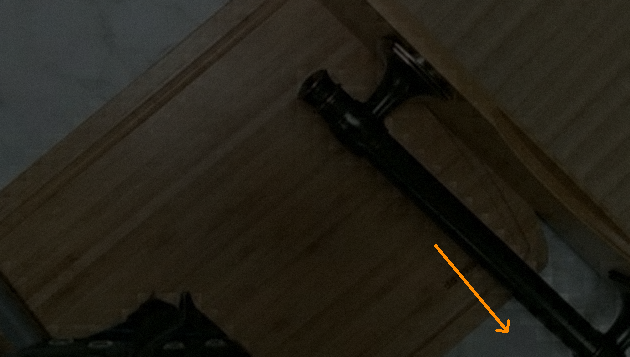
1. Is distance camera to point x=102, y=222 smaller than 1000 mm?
yes
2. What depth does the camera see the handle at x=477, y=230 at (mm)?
I'd estimate 389 mm.
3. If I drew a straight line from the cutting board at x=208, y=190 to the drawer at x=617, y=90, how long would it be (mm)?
Straight line: 298 mm.
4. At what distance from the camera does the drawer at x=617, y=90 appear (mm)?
Estimated at 447 mm.
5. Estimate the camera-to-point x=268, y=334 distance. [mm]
Its depth is about 442 mm.
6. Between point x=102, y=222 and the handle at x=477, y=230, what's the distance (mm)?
Roughly 250 mm.
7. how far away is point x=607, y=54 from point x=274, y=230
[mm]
Somewhere around 265 mm.
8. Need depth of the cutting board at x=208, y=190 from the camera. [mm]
Its depth is about 427 mm.
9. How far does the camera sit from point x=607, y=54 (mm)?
Roughly 443 mm from the viewpoint.
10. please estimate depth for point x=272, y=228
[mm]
It's roughly 435 mm from the lens.
